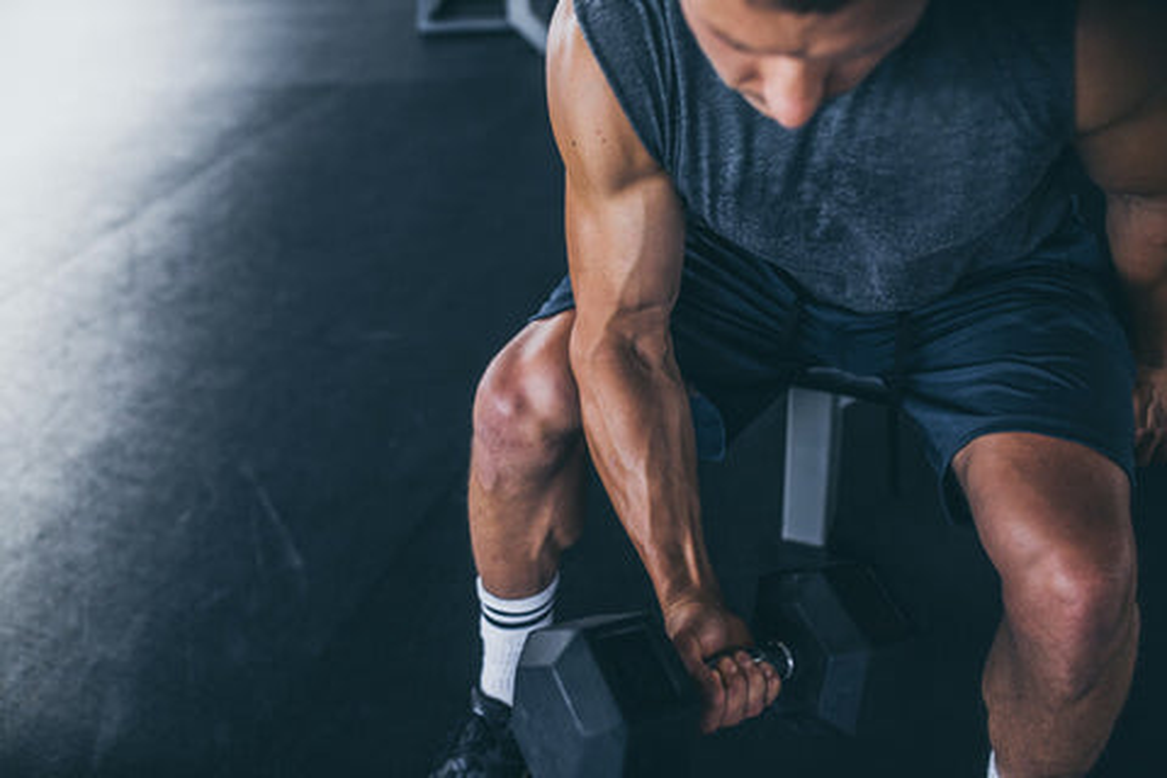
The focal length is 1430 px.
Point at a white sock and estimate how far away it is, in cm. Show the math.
Pixel: (509, 635)
Opposite edges: (487, 694), (555, 577)
Span in pixels = sqrt((555 - 487)**2 + (694 - 577)**2) = 135 px
Physical span ~ 15.2 cm
Depth = focal length * physical span / span in pixels = 1430 * 15.2 / 135 = 161.0 cm
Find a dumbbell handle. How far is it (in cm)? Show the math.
Pixel: (767, 655)
Opposite edges: (706, 660), (793, 660)
Span in pixels = 793 - 706 = 87 px
Physical span ~ 8.4 cm
Depth = focal length * physical span / span in pixels = 1430 * 8.4 / 87 = 138.1 cm
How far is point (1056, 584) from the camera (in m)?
1.292
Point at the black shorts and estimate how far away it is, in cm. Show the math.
Pixel: (922, 353)
Opposite edges: (538, 314), (1131, 363)
Span in pixels = sqrt((1131 - 538)**2 + (363 - 314)**2) = 595 px
Physical span ~ 62.8 cm
Depth = focal length * physical span / span in pixels = 1430 * 62.8 / 595 = 150.9 cm
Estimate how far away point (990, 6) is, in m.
1.335
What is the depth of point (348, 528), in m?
2.042
